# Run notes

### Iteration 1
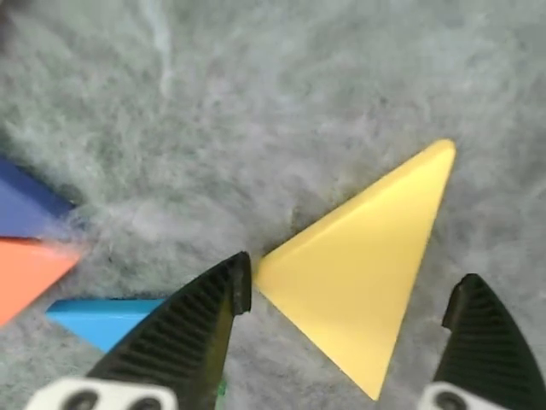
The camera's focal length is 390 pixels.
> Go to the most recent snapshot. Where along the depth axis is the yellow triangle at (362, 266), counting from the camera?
121 mm

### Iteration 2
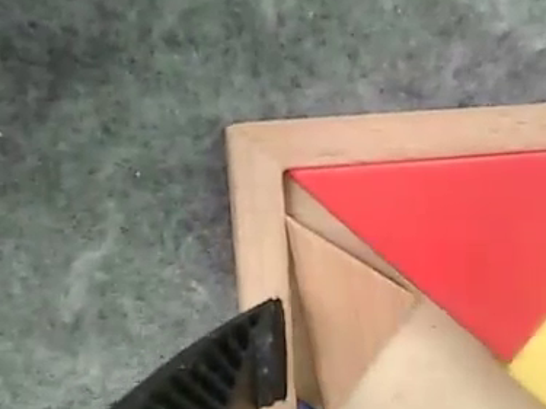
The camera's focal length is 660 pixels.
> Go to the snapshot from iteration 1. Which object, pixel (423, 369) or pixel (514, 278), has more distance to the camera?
pixel (423, 369)
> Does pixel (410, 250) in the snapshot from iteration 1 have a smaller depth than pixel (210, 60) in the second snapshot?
yes
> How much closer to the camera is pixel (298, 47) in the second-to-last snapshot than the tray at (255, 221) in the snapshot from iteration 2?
46 mm
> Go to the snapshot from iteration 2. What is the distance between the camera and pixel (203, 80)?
147 mm
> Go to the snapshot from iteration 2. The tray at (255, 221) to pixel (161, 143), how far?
27 mm
